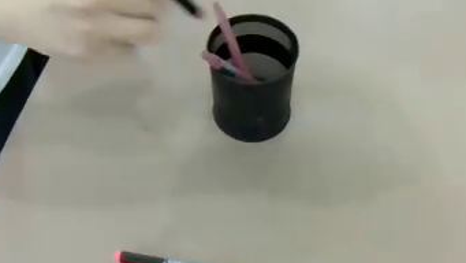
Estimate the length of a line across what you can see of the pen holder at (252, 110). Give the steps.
Physical size: about 12.6 cm
Edges: (244, 141), (260, 15)
Size in the image = sqrt((260 - 244)^2 + (141 - 15)^2) = 127 px
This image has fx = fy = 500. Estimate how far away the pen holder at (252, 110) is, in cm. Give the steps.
Distance = focal length * physical size / size in the image = 500 * 12.6 / 127 = 49.6 cm
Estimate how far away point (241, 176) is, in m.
0.488
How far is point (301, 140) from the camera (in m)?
0.496
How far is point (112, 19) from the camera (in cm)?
33.4
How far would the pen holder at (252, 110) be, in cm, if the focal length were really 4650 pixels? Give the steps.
Distance = focal length * physical size / size in the image = 4650 * 12.6 / 127 = 461.3 cm
